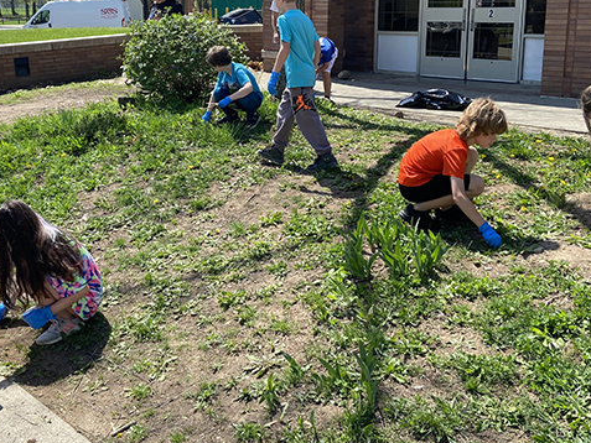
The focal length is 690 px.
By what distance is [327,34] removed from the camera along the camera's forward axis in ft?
41.1

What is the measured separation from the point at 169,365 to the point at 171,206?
84.4 inches

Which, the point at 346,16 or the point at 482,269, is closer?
the point at 482,269

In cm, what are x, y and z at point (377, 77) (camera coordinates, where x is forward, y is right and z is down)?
(1303, 156, -277)

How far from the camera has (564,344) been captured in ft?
11.3

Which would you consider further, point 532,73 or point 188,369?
point 532,73

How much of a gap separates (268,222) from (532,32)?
828cm

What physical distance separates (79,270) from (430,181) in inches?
91.2

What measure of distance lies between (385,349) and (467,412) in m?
0.58

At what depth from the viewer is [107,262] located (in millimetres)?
5060

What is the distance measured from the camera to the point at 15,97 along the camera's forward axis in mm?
11040

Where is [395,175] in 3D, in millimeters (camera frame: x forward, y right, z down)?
(5818, 844, -397)

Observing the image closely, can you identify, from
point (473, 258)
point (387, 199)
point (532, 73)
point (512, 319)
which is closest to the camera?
point (512, 319)

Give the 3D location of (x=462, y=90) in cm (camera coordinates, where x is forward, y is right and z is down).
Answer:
(1107, 270, -212)

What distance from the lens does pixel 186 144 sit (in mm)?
6942

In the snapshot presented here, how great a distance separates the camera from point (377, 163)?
20.1ft

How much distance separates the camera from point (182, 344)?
3995mm

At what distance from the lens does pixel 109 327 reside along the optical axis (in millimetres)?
4293

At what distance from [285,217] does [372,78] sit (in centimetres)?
817

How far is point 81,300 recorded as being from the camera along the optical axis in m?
4.18

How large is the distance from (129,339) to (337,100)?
20.9ft

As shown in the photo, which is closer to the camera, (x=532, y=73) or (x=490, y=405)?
(x=490, y=405)

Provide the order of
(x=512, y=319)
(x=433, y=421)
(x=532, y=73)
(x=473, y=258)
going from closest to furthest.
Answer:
1. (x=433, y=421)
2. (x=512, y=319)
3. (x=473, y=258)
4. (x=532, y=73)
